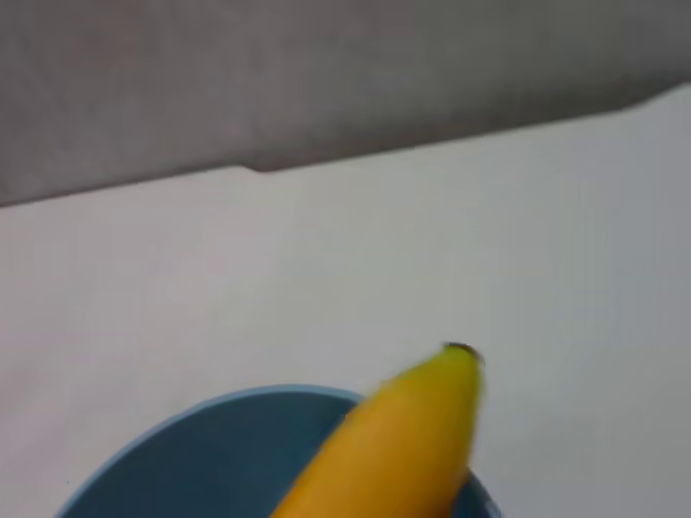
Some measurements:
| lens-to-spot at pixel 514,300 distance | 392 mm |
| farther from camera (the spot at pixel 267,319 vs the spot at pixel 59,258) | the spot at pixel 59,258 |
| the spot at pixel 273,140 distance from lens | 637 mm |
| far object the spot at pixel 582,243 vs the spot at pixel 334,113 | the spot at pixel 334,113 |
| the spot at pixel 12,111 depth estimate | 684 mm |
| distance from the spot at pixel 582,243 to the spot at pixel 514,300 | 61 mm |
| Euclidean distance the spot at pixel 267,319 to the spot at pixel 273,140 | 234 mm |
